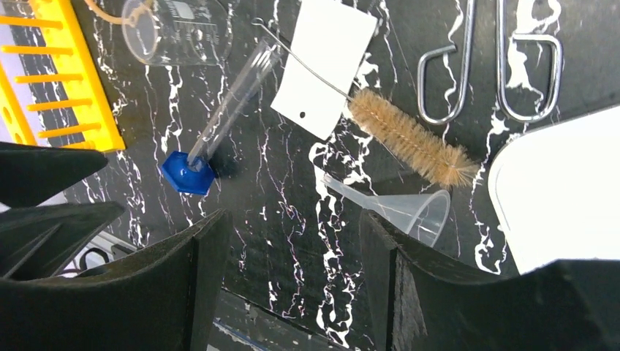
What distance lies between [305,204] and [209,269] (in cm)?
18.5

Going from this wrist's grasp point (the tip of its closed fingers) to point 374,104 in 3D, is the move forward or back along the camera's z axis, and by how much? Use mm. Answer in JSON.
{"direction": "forward", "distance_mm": 68}

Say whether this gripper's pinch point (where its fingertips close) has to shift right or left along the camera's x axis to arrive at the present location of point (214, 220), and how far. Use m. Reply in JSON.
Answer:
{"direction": "left", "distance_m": 0.030}

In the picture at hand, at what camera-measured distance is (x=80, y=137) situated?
1.635 ft

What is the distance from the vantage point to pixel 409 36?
0.21 metres

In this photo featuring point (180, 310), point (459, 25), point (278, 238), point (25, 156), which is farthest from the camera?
point (278, 238)

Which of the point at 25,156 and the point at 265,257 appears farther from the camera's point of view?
the point at 265,257

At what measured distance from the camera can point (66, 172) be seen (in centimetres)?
24.6

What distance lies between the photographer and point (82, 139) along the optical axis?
0.50m

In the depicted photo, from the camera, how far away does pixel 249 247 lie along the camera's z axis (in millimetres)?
361

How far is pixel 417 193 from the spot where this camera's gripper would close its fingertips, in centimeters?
12.4

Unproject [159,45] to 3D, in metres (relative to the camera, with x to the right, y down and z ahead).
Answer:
(-0.112, -0.099, 0.234)

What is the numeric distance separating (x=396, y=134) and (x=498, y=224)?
92 millimetres

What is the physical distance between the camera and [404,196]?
0.796ft

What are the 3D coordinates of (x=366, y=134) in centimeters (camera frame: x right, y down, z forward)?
(4.3, -3.4, 24.3)

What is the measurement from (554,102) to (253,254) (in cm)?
30.4

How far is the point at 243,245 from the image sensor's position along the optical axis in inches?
14.43

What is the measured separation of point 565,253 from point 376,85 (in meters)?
0.16

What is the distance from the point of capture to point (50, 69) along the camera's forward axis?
0.48m

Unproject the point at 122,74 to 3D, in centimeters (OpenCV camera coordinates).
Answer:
(-23.0, -12.8, 38.5)

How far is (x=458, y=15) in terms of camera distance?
188 millimetres

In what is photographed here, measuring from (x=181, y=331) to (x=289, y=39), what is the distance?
0.22m

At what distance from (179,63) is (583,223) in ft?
0.99

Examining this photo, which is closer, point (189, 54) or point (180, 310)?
point (180, 310)

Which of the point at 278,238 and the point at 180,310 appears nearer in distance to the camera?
the point at 180,310

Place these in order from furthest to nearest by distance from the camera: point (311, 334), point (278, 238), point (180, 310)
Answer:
1. point (311, 334)
2. point (278, 238)
3. point (180, 310)

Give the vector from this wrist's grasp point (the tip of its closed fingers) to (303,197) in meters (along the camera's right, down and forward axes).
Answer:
(0.001, 0.000, 0.147)
